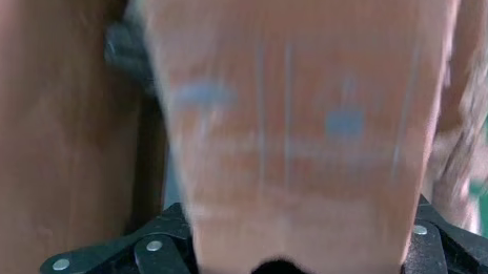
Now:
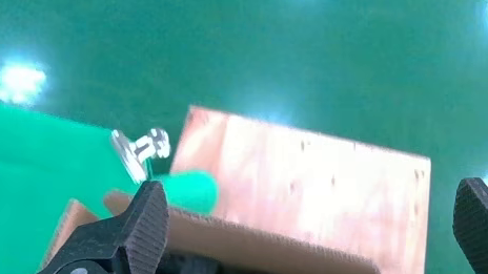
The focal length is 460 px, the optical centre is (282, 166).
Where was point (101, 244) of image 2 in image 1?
on the gripper
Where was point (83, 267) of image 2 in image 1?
on the gripper
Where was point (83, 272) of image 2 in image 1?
on the gripper
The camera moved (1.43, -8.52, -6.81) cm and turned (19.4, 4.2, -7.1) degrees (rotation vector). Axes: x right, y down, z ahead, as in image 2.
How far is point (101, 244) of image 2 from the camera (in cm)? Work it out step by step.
In image 1: it moves with the camera, so can't triangulate
Depth by eye ~ 11.3 cm
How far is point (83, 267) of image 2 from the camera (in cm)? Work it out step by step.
In image 1: it moves with the camera, so can't triangulate
Depth by eye ~ 10.2 cm
